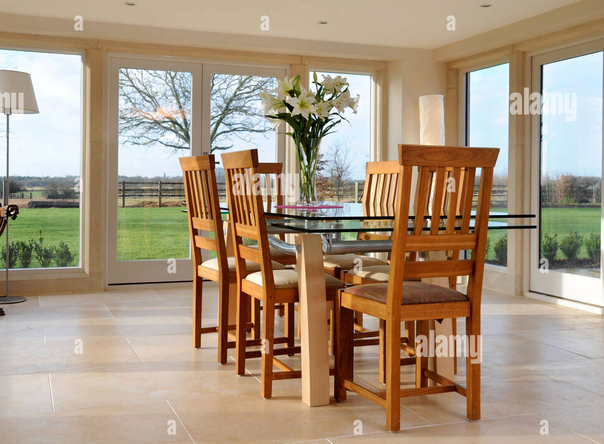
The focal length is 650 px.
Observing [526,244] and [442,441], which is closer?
[442,441]

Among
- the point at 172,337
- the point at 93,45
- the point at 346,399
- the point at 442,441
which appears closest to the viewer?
the point at 442,441

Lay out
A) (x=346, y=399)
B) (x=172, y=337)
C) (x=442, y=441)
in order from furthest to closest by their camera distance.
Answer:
(x=172, y=337) → (x=346, y=399) → (x=442, y=441)

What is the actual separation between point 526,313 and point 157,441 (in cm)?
351

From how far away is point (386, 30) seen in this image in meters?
5.85

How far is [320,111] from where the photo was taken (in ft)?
11.3

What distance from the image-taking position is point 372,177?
4614mm

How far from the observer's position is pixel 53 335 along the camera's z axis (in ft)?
13.1

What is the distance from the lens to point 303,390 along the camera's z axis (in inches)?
113

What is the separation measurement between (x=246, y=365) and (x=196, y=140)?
3.14 meters

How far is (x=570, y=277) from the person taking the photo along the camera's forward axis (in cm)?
541

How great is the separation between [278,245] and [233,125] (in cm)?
260

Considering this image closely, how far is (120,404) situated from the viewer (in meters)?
2.74

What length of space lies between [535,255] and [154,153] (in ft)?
11.6

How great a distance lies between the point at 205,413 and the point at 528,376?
168 centimetres

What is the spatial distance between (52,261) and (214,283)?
1543mm

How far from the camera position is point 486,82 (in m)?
6.33

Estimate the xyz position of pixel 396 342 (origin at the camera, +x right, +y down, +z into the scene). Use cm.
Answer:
(35, 44, 243)

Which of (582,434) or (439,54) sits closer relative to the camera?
(582,434)

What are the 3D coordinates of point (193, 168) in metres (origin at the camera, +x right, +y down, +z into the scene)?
(-0.60, -0.30, 3.57)

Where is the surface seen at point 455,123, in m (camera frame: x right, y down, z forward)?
(1.55, -1.00, 6.67)

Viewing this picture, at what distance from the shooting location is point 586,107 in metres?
5.20

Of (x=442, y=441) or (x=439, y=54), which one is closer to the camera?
(x=442, y=441)
